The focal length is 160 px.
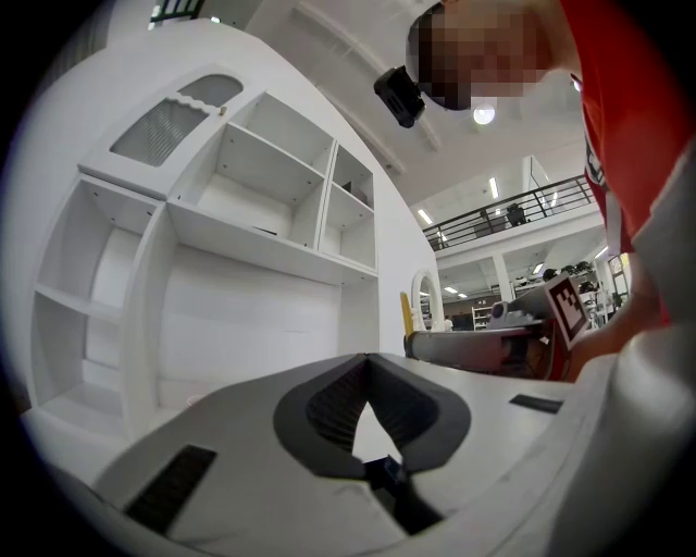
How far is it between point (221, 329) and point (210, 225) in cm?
32.5

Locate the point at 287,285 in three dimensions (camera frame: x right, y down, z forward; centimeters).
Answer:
(-25.1, 2.9, 62.6)

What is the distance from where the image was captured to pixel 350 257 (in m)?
0.778

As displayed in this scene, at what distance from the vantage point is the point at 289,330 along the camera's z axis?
0.596m

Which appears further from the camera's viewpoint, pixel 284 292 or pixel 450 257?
pixel 450 257

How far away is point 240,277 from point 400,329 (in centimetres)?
103.5

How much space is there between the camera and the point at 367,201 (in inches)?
29.87

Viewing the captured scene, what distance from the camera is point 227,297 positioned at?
0.470 meters

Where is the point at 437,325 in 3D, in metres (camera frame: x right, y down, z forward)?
(0.935, 0.513, 1.612)

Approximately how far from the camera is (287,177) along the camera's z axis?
54.2cm

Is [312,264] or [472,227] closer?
[312,264]

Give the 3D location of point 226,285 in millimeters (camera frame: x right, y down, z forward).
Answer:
(-415, 24, 473)

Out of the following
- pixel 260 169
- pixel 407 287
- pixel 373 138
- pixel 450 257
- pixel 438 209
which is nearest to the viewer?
pixel 260 169

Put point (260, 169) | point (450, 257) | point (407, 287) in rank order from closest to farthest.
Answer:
1. point (260, 169)
2. point (407, 287)
3. point (450, 257)

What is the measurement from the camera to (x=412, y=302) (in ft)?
4.310

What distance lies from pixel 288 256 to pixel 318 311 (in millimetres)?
309

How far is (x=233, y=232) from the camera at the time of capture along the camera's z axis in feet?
1.140

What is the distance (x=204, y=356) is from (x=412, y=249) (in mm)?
1718

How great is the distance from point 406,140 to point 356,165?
4.398m

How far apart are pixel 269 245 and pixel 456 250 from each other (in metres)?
3.520

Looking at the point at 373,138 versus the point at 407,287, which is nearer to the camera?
the point at 407,287

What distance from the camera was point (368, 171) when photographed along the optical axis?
0.802m

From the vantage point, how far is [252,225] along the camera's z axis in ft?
1.863
